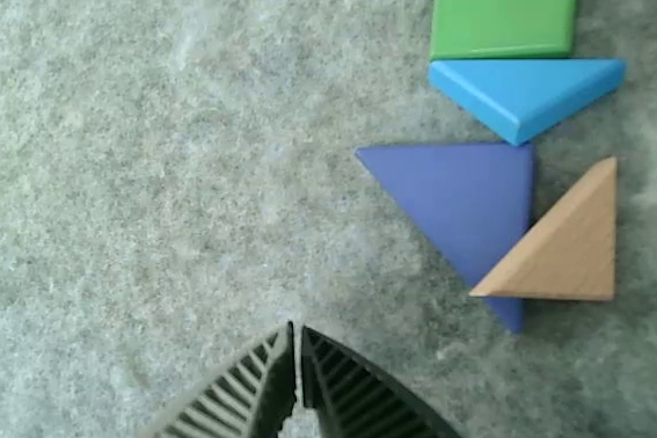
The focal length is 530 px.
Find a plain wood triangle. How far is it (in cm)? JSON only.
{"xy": [561, 252], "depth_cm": 11.4}
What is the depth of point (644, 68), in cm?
12.4
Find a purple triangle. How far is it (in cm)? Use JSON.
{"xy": [462, 203], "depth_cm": 12.7}
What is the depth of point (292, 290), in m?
0.142
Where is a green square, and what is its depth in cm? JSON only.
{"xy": [503, 23], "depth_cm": 12.4}
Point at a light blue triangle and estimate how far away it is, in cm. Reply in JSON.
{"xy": [526, 89], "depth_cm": 12.1}
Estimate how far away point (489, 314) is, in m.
0.129
